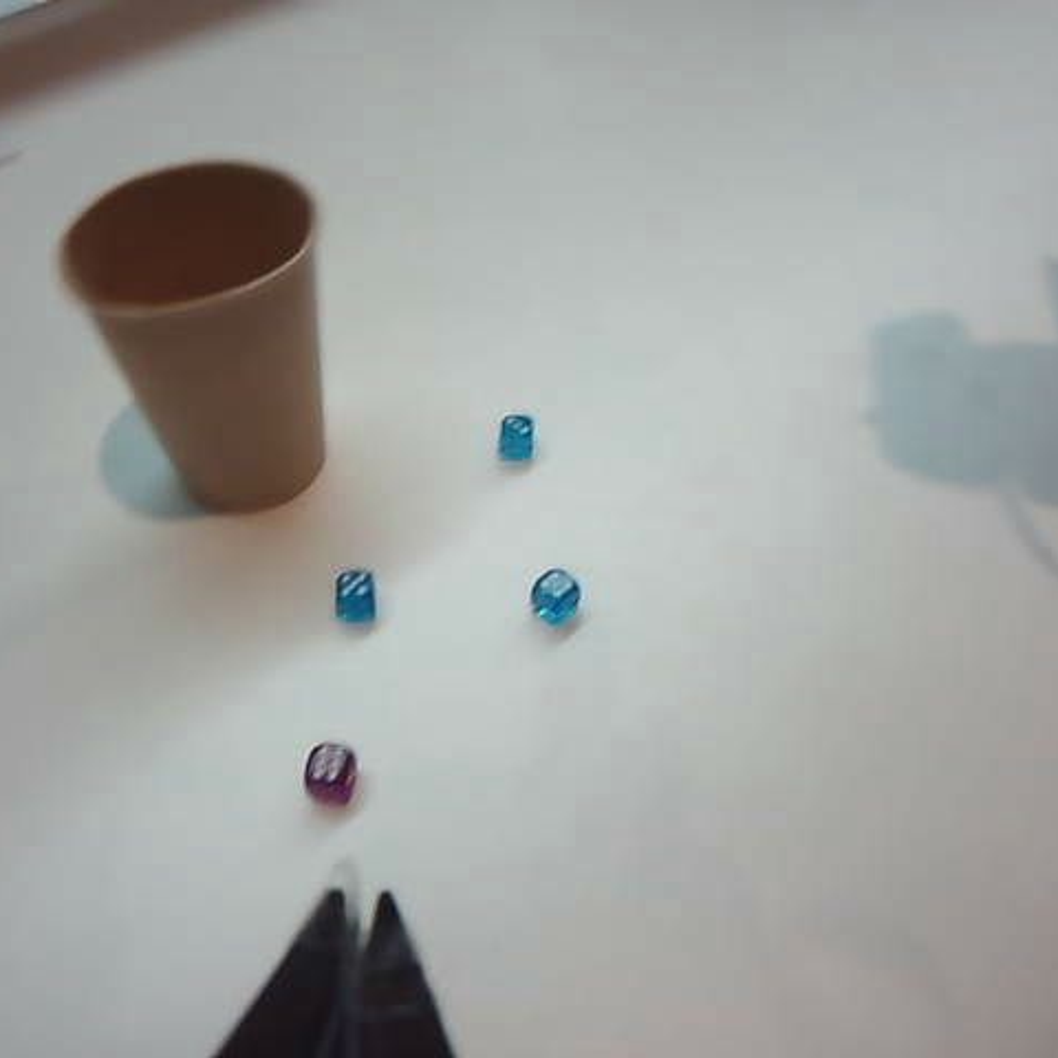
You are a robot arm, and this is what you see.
Which direction should a lid resting on the blue dice at column 353, row 583 be shifted in the image to cover the cup instead, left or right? Answer: Left
In which direction, rightward or leftward from the camera, would a sideways sweep of the blue dice at column 353, row 583 bring it into contact with the cup? Answer: Leftward
When the tiny purple die at column 329, row 776 is dragged toward the photo's centre, which side of it trails, right or left? Answer: Left
